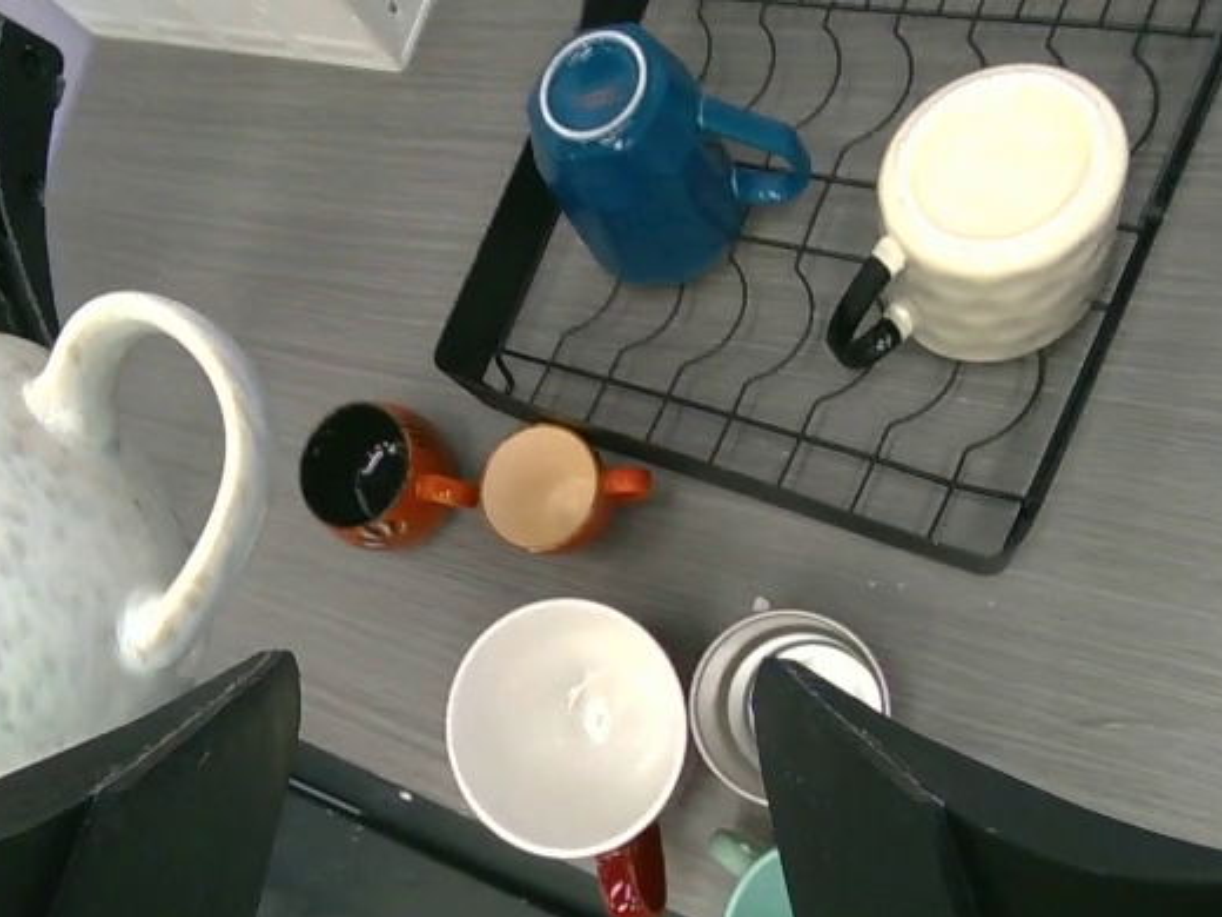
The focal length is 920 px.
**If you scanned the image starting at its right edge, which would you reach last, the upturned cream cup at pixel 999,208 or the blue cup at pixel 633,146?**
the blue cup

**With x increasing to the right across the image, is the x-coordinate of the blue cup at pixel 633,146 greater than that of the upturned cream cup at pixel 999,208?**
no

